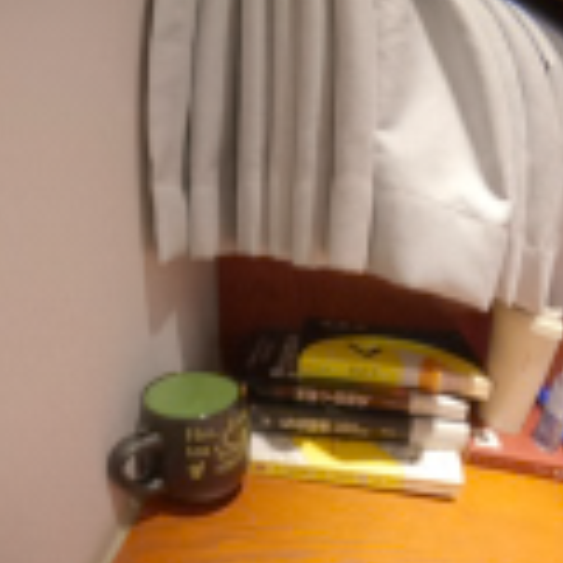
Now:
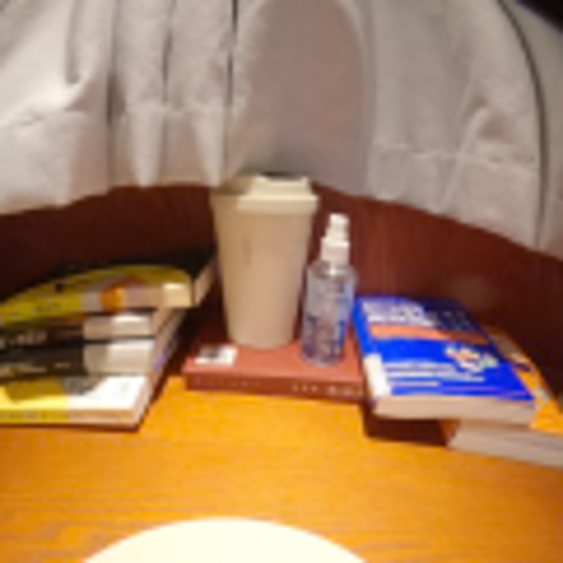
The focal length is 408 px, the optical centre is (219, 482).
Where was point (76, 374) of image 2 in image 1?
[397, 442]
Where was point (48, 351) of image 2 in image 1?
[370, 416]
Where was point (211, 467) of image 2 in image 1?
[516, 533]
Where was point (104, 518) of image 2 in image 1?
out of view
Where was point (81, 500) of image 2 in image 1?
[446, 561]
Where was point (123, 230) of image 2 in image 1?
[380, 299]
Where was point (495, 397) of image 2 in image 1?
out of view
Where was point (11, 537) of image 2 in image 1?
out of view
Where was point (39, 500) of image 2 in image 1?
[410, 561]
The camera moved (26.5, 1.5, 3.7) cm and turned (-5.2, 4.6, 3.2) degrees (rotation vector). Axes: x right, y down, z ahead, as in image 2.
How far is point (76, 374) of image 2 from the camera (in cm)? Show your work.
Same point in image 1: (397, 442)
Lens distortion: too large to triangulate
Depth by eye ≈ 33.7 cm
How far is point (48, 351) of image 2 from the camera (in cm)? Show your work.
Same point in image 1: (370, 416)
Lens distortion: too large to triangulate
Depth by eye ≈ 32.9 cm
